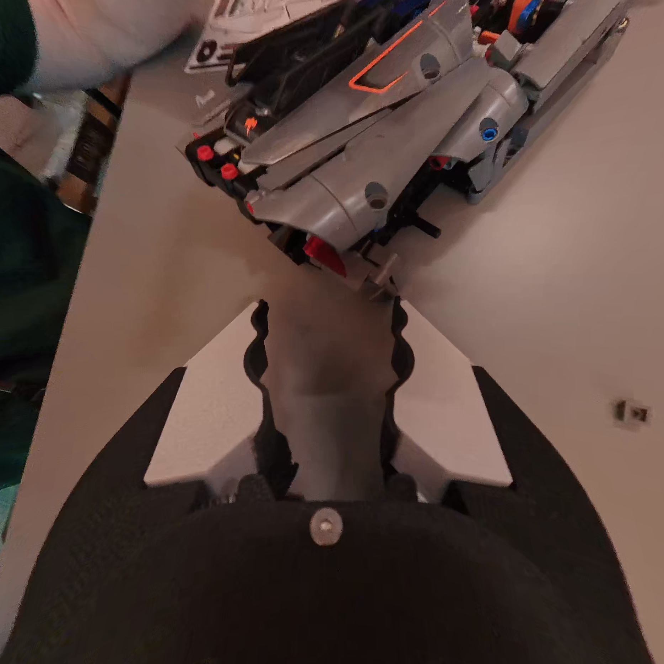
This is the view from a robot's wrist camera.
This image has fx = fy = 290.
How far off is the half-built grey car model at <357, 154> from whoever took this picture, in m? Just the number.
0.090
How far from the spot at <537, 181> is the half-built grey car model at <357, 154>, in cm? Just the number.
11.1
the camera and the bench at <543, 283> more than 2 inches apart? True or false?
True
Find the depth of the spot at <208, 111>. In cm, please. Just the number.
24.0
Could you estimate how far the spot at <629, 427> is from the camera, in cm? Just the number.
11.6
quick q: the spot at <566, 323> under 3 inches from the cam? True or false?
False
